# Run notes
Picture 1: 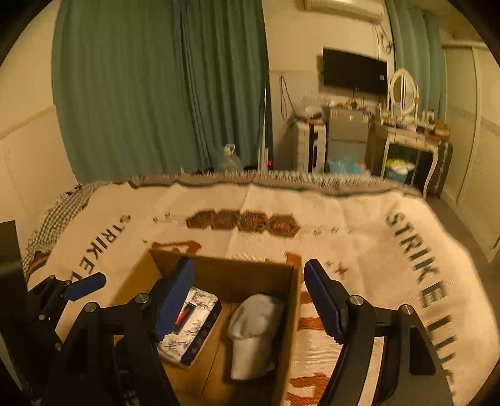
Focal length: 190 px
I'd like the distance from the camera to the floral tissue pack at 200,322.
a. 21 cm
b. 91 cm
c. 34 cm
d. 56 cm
a. 21 cm
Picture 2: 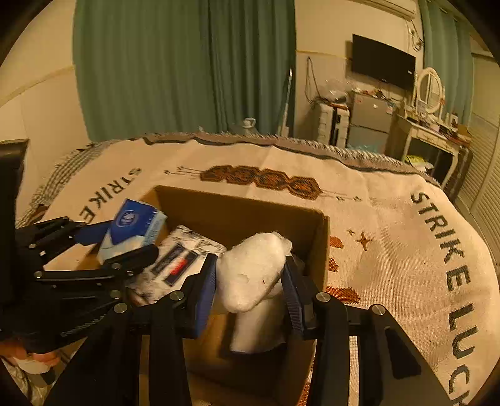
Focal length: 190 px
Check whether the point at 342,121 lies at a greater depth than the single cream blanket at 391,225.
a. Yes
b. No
a. Yes
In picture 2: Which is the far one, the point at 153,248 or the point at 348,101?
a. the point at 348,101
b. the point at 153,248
a. the point at 348,101
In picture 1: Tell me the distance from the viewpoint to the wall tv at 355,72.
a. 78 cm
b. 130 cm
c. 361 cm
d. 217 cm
b. 130 cm
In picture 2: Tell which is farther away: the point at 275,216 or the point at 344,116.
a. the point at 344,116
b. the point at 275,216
a. the point at 344,116
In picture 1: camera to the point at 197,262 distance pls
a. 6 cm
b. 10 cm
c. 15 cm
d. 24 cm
d. 24 cm
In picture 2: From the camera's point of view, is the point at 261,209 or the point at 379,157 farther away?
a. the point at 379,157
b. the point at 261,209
a. the point at 379,157
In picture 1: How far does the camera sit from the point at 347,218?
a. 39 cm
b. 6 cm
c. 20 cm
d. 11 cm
a. 39 cm
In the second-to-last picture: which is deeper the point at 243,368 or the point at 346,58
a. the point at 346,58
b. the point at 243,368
a. the point at 346,58
